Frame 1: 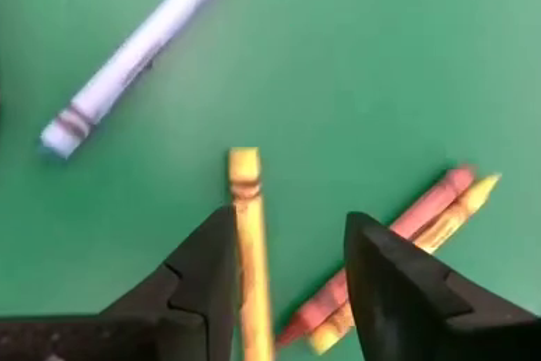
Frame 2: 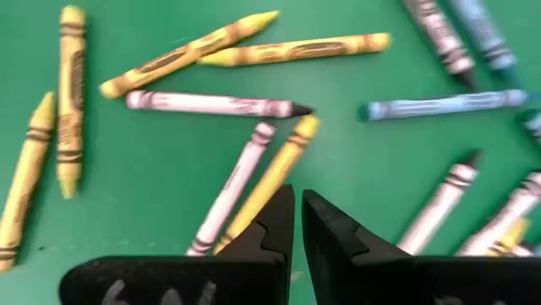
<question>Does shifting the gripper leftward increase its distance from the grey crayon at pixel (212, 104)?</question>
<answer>No</answer>
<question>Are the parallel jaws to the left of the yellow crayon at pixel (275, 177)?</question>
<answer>No</answer>
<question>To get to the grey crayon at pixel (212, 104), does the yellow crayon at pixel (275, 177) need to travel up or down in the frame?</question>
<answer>Up</answer>
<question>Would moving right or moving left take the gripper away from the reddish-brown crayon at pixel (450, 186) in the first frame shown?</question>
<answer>Left</answer>
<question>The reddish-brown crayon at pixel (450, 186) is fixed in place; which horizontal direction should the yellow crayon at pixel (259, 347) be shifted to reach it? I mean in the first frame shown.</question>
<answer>Right</answer>
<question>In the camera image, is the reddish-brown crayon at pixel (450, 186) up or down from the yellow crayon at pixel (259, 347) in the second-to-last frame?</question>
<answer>Up</answer>
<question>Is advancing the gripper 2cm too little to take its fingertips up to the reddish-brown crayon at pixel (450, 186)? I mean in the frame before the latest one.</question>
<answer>Yes</answer>
